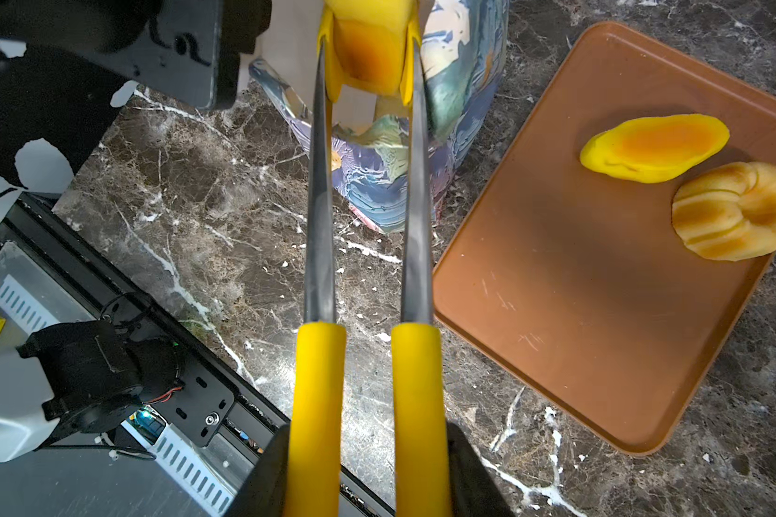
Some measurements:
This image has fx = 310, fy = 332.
the oval bun, width
Reply in plain English.

The real width of the oval bun is roughly 6.2 centimetres.

